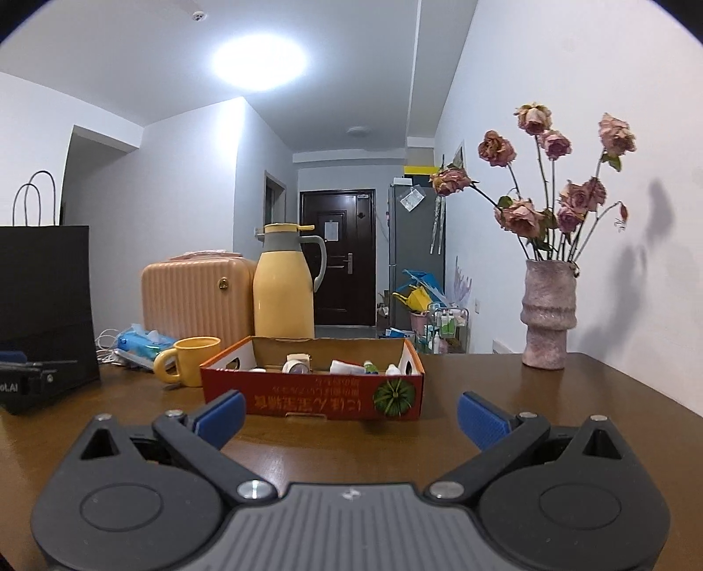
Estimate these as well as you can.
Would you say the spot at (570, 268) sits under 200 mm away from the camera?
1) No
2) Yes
1
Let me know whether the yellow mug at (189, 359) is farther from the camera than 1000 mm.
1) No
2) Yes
1
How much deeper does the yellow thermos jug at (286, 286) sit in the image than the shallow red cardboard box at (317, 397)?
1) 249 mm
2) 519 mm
1
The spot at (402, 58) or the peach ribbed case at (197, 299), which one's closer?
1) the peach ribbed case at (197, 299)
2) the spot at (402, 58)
1
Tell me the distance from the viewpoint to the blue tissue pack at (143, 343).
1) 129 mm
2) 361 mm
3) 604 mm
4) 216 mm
3
